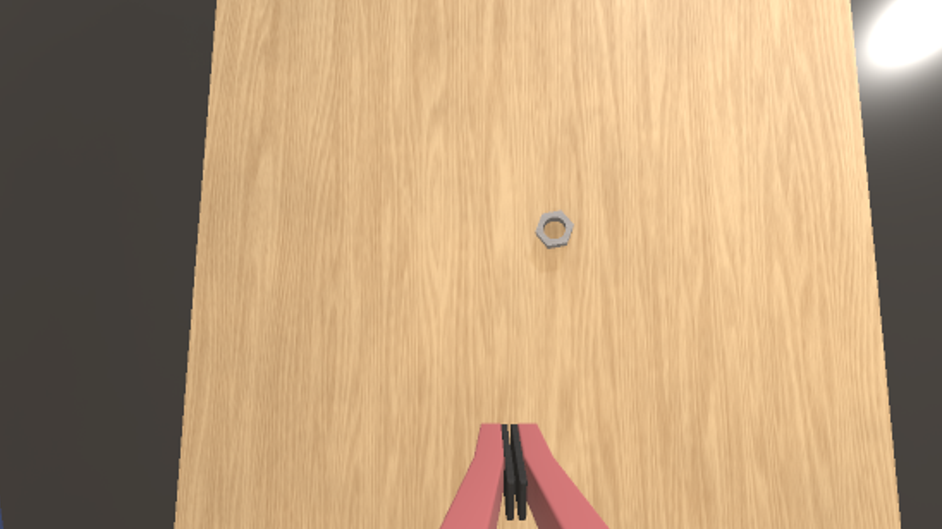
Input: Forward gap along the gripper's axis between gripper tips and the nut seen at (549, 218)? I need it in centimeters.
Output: 13.7 cm
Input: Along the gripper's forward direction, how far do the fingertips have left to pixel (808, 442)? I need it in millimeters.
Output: 89 mm
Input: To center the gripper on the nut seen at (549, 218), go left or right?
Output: right
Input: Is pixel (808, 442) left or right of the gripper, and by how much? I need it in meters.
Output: right: 0.164 m
